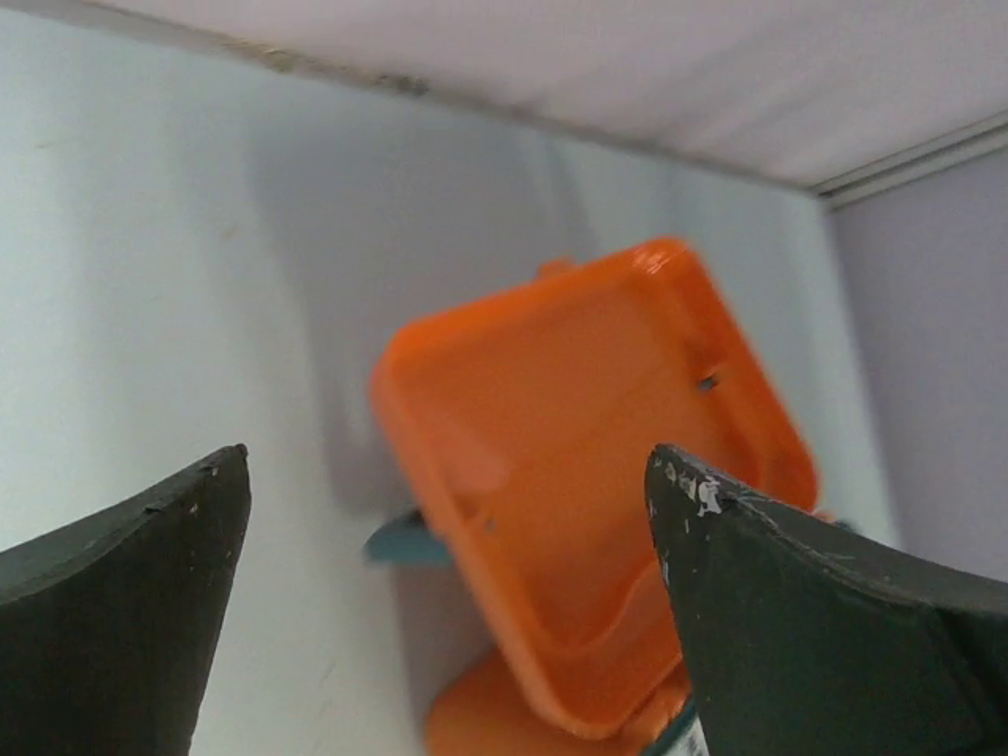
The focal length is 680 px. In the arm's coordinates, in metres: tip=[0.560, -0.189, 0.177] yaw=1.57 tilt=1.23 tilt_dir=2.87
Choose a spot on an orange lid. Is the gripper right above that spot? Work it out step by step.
Orange lid: pixel (592, 366)
Where the gripper would land: (207, 510)
Gap right in the picture ≈ 0.153 m
Gap up in the picture ≈ 0.071 m
Picture right, in the arm's axes = (cos(yaw), sin(yaw)) = (cos(1.57), sin(1.57)) = (0.001, 1.000)
Picture up, in the arm's axes = (-sin(yaw), cos(yaw)) = (-1.000, 0.001)
Move = gap right · picture right + gap up · picture up = 0.153 · (0.001, 1.000) + 0.071 · (-1.000, 0.001) = (-0.071, 0.153) m
Target = tip + move = (0.560, -0.189) + (-0.071, 0.153) = (0.489, -0.036) m
Distance to move = √((-0.071)² + 0.153²) = 0.169 m
Lined up (within 0.02 m)? 0.169 ≥ 0.02, so no
